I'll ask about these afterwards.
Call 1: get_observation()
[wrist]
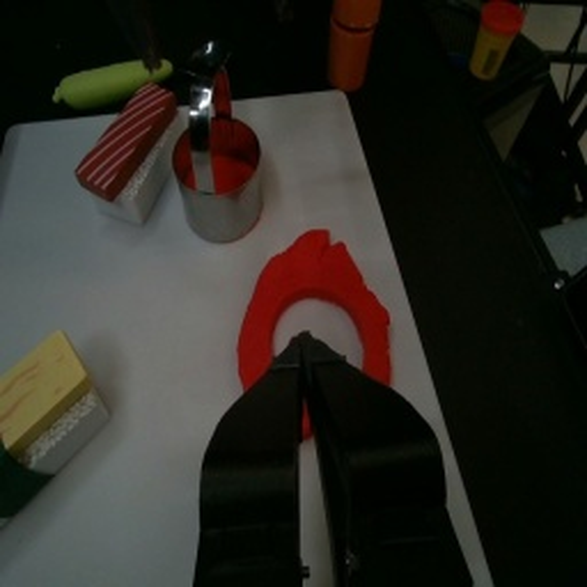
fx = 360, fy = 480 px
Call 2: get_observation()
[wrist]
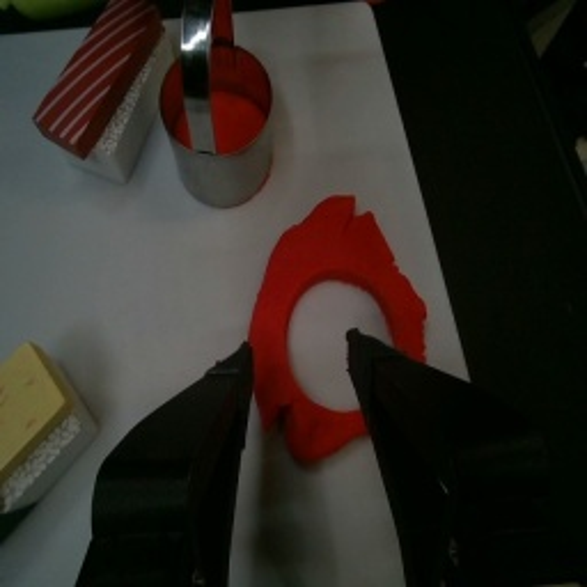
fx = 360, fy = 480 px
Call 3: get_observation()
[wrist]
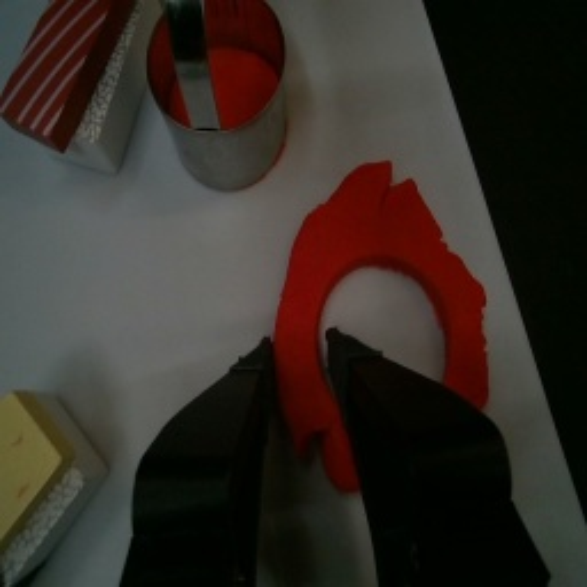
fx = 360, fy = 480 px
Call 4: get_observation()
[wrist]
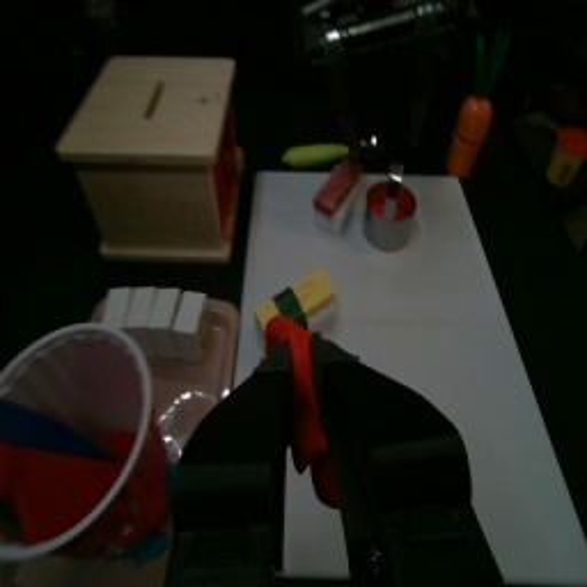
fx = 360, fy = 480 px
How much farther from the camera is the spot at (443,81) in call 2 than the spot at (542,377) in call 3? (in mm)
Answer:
78 millimetres.
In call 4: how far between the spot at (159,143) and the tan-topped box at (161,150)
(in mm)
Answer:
Approx. 9 millimetres.
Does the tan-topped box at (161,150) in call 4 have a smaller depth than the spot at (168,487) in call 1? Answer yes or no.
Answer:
No.
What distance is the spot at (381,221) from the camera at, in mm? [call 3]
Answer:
Approx. 158 millimetres.
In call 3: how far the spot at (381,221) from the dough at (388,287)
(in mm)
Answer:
Approx. 23 millimetres.
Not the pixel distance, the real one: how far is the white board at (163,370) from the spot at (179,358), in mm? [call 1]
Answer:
Approx. 10 millimetres.
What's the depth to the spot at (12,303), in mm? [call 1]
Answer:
Approx. 221 millimetres.
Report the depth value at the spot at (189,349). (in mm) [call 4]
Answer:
Approx. 323 millimetres.
